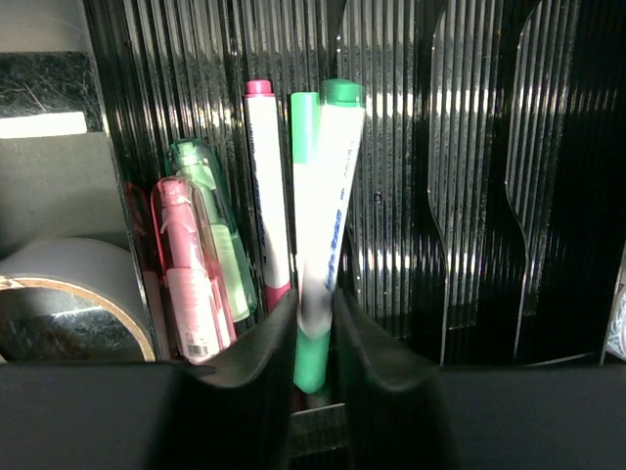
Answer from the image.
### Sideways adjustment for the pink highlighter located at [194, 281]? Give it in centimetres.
left: 5.1

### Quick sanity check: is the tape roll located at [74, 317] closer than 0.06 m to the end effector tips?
No.

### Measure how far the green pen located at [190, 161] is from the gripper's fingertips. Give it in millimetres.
74

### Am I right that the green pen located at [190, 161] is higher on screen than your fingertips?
Yes.

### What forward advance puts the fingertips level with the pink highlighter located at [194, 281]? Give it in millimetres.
6

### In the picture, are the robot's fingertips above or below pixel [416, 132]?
Below.

